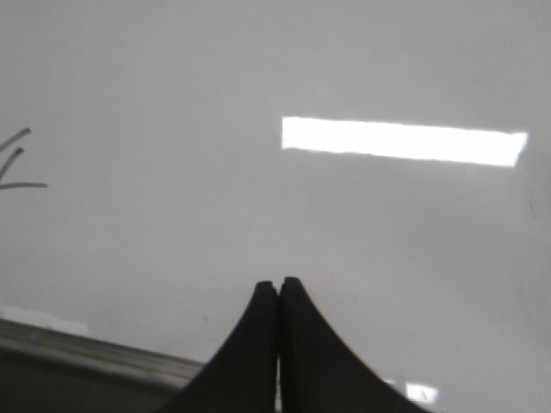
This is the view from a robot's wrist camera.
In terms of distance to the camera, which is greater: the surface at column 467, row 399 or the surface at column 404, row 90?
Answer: the surface at column 404, row 90
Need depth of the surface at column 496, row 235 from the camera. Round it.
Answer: 27 cm
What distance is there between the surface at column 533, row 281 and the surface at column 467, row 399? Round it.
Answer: 8 cm
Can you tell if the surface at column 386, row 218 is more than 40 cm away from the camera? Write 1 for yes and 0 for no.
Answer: 0
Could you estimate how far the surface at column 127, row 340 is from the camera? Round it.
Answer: 28 cm
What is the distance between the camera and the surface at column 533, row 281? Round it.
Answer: 26 cm
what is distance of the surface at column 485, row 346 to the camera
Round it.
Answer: 25 cm
